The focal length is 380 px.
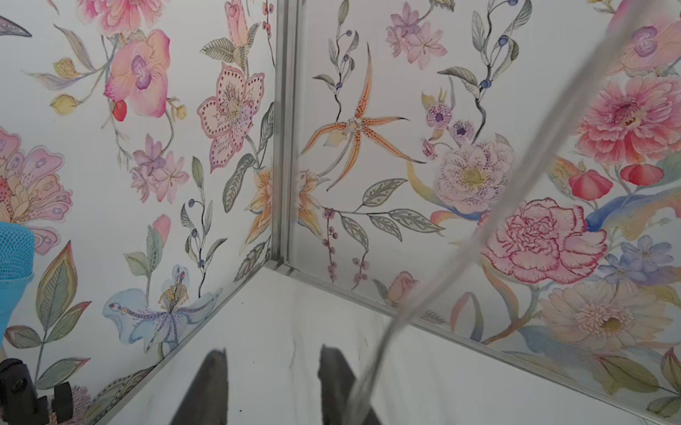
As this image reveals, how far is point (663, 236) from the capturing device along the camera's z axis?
56.7cm

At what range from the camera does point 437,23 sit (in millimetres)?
556

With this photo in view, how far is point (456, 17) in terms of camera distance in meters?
0.55

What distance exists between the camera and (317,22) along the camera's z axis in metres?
0.61

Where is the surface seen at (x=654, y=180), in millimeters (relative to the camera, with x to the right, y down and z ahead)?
(383, -43, 545)

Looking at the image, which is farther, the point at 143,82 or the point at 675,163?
the point at 675,163

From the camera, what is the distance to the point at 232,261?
66.0 cm

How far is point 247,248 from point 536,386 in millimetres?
466

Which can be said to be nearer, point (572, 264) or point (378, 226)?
point (572, 264)

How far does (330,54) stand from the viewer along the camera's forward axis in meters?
0.63

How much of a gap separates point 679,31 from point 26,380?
0.73 m

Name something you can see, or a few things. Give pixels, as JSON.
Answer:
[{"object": "thin silvery string light", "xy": [559, 110]}]

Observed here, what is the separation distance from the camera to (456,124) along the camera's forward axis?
1.975 feet

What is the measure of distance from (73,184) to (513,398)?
590 millimetres

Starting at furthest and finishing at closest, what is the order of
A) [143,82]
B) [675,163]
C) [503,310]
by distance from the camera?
[503,310] > [675,163] > [143,82]

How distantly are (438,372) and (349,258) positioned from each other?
0.799ft

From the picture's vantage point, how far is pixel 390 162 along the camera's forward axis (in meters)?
0.66

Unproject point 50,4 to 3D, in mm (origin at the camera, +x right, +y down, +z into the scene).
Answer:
(-254, -170, 275)
